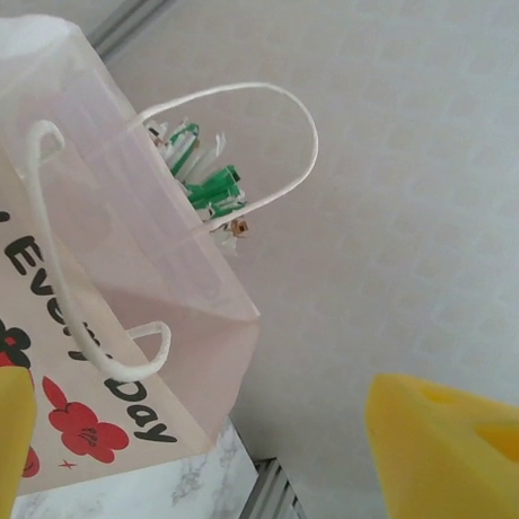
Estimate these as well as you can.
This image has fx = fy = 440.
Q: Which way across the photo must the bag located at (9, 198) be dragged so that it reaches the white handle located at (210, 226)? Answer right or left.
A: right
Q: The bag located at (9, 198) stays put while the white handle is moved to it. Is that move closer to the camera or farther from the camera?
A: closer
